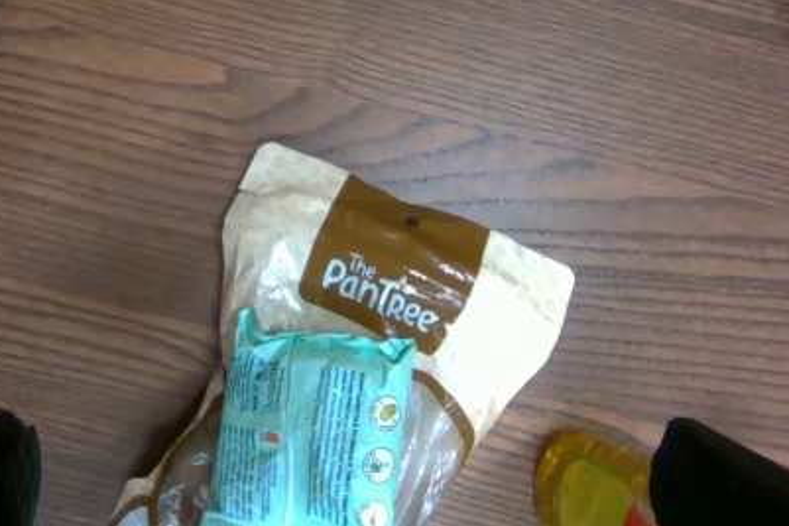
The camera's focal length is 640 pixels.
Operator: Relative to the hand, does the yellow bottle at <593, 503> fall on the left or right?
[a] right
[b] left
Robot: a
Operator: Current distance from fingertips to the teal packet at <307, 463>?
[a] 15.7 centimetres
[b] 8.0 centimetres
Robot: a
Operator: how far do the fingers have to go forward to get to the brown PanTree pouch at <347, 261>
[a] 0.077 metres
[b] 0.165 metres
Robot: b
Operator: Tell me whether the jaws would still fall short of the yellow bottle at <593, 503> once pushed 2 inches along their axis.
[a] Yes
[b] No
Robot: a
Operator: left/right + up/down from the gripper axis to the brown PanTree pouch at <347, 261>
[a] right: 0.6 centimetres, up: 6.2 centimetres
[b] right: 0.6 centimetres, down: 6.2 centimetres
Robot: b
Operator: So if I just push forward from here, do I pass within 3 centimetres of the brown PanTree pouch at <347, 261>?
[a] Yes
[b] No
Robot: b
